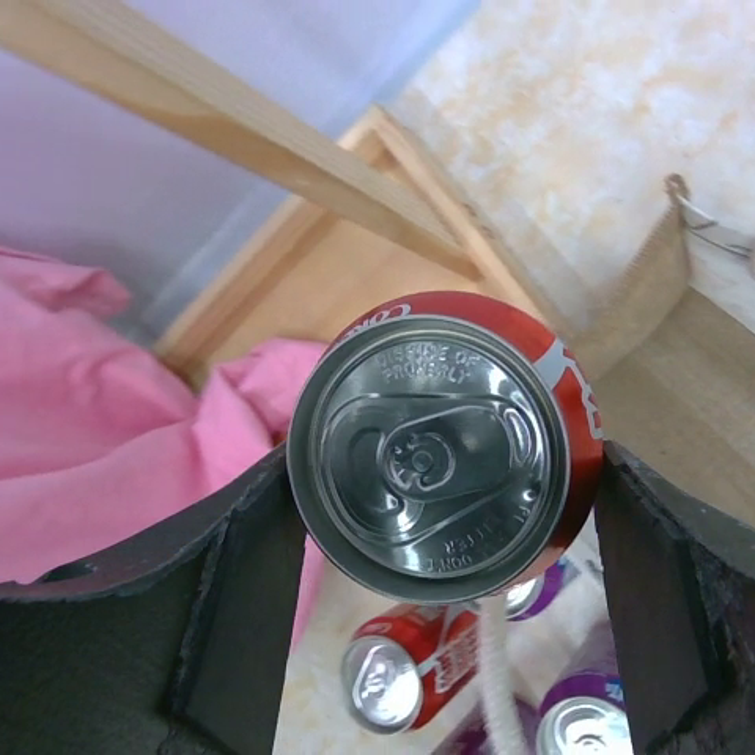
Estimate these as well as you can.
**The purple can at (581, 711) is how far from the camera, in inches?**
11.6 inches

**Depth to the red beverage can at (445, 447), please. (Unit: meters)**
0.120 meters

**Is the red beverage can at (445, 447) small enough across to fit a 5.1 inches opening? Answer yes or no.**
yes

